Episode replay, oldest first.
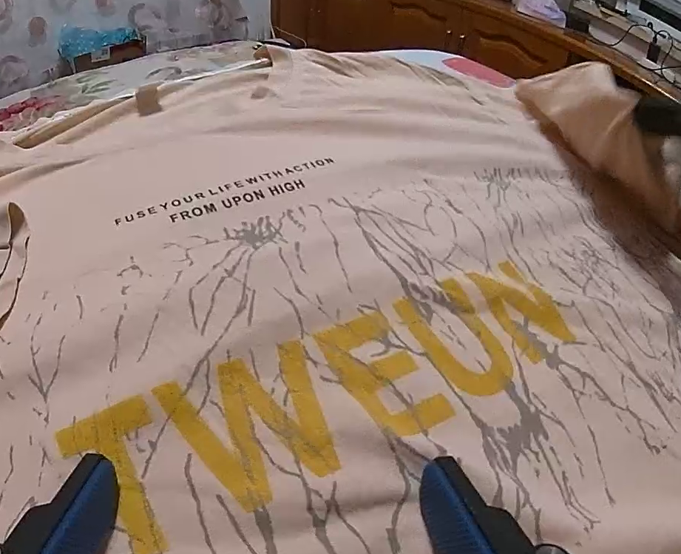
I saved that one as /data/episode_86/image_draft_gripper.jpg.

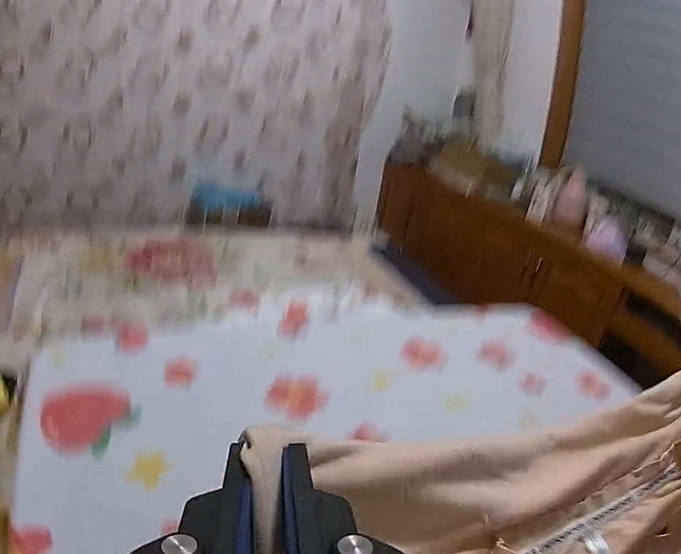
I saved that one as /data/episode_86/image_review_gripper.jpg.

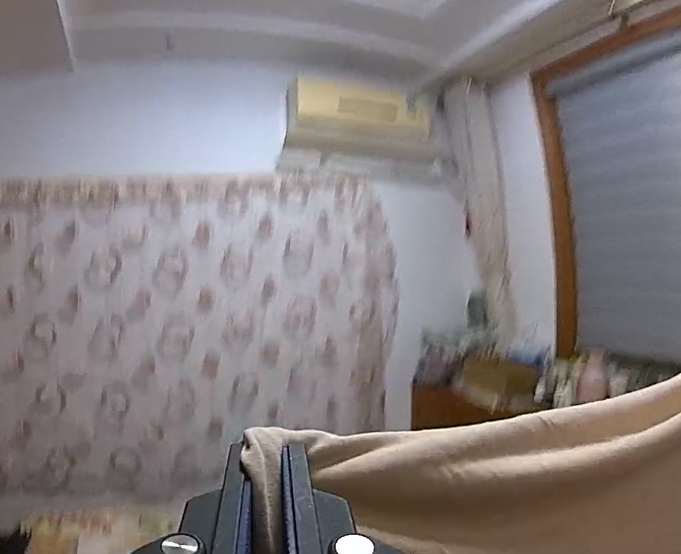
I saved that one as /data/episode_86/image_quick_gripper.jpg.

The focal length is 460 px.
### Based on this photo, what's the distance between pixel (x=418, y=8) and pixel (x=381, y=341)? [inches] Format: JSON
{"value_in": 64}

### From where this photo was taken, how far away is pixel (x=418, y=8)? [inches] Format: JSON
{"value_in": 72}

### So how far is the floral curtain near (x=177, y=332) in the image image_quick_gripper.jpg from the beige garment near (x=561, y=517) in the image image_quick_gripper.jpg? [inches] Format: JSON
{"value_in": 76}

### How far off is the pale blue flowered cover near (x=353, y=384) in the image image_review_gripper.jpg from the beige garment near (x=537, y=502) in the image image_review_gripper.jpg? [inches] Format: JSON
{"value_in": 10}

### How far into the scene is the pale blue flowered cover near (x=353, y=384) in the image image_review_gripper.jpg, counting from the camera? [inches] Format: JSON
{"value_in": 15}

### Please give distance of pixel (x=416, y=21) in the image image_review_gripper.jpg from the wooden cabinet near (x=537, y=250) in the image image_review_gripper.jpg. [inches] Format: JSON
{"value_in": 53}

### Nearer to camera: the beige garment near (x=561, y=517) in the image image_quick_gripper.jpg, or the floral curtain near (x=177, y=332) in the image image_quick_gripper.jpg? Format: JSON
{"value": "beige garment"}

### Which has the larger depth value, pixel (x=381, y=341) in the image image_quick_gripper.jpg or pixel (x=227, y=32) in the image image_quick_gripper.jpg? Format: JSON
{"value": "pixel (x=381, y=341) in the image image_quick_gripper.jpg"}

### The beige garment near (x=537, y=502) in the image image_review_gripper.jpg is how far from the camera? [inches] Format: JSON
{"value_in": 6}

